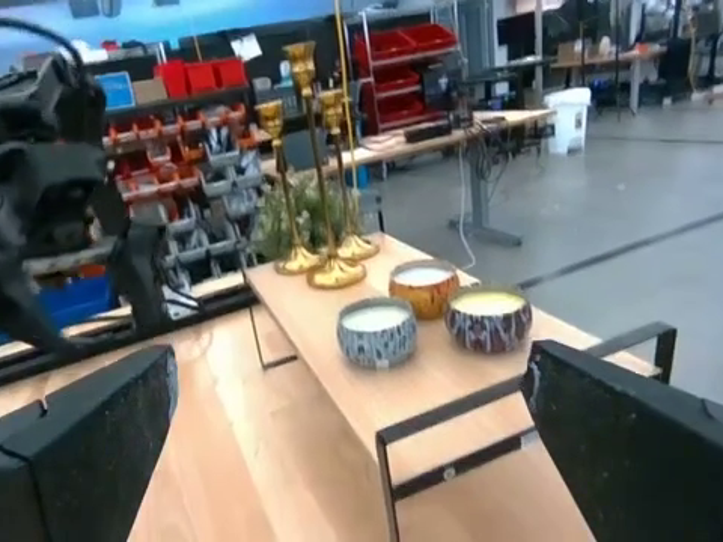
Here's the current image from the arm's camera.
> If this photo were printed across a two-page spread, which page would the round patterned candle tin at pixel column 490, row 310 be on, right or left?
right
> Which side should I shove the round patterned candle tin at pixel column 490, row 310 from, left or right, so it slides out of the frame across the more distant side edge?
right
